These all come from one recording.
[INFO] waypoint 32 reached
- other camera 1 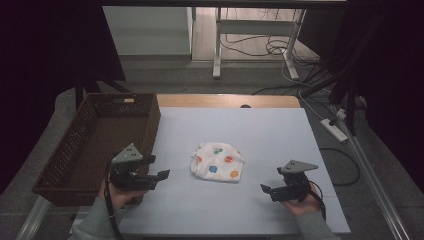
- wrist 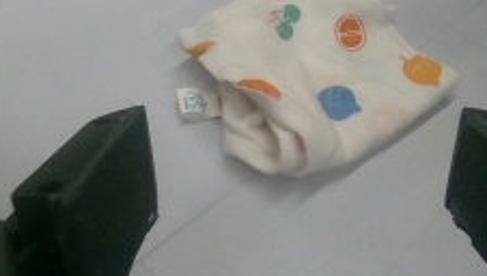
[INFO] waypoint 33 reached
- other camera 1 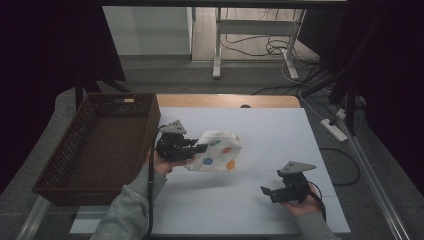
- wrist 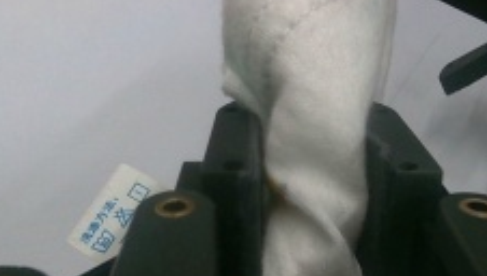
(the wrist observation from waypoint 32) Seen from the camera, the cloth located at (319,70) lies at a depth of 31.0 cm.
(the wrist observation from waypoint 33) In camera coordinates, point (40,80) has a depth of 32.3 cm.
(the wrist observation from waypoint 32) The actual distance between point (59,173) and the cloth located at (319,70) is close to 24.7 cm.
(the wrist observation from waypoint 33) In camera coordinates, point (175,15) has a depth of 39.5 cm.
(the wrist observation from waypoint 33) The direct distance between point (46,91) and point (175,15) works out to 12.7 cm.
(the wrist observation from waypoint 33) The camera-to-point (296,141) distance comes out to 9.3 cm.
